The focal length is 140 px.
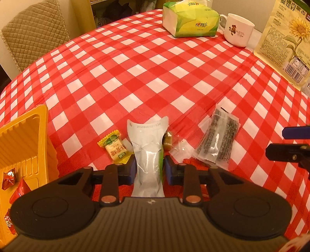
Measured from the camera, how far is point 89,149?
17.8 centimetres

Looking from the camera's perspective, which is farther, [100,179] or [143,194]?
[143,194]

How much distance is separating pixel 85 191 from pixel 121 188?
0.298ft

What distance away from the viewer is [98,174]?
0.092 m

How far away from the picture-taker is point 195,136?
0.183m

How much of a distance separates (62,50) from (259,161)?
0.528 meters

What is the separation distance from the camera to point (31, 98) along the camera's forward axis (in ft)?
0.769

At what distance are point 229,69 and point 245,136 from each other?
15.3cm

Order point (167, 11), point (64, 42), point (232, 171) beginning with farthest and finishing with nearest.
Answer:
point (64, 42)
point (167, 11)
point (232, 171)

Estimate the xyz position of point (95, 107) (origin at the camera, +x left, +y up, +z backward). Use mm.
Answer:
(88, 24, -214)

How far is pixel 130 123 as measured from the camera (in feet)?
0.535

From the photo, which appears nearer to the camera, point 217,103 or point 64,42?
point 217,103

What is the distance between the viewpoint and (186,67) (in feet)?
0.843

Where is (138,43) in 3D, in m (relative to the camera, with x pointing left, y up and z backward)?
(0.031, 0.187, -0.308)

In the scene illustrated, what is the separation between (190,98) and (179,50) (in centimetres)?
14.3

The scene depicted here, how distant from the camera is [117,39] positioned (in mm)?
331

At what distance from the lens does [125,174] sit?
0.097 meters
